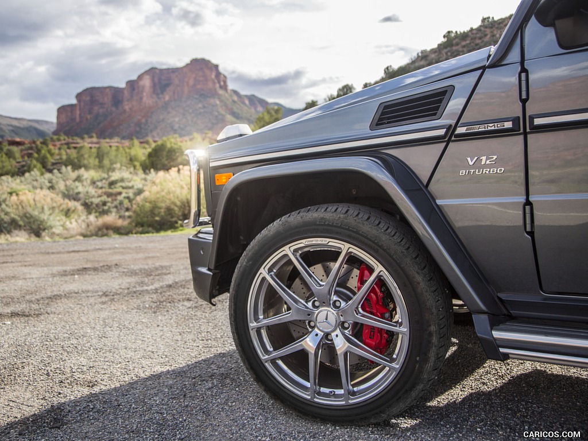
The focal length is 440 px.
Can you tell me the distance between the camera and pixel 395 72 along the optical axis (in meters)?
10.4

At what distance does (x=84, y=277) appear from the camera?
5.96 meters

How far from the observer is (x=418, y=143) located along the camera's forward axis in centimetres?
189

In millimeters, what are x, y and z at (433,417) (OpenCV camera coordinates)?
(647, 912, 2053)

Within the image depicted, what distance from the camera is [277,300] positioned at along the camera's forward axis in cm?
243

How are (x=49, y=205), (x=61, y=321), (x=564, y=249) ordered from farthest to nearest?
(x=49, y=205) → (x=61, y=321) → (x=564, y=249)

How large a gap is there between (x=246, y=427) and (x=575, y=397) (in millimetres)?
1610

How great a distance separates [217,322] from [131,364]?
3.20 feet

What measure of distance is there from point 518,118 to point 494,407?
1358 millimetres

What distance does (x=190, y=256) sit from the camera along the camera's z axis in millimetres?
2820

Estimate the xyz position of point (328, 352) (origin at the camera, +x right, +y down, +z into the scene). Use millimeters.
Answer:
(170, 660, 2213)

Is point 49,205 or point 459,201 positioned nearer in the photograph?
point 459,201

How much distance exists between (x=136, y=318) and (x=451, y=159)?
126 inches

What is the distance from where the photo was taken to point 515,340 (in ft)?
5.53

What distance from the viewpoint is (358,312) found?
2.00 m

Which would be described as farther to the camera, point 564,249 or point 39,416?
point 39,416

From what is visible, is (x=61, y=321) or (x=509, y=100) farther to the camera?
(x=61, y=321)

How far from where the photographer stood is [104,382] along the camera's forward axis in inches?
105

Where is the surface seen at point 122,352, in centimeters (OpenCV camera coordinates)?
(-122, 94, 316)

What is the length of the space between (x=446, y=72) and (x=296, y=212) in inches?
36.3

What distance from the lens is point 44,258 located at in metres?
7.73

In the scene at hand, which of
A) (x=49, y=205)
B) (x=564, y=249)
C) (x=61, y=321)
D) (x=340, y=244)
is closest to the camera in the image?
(x=564, y=249)

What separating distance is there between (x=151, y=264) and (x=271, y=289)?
4863mm
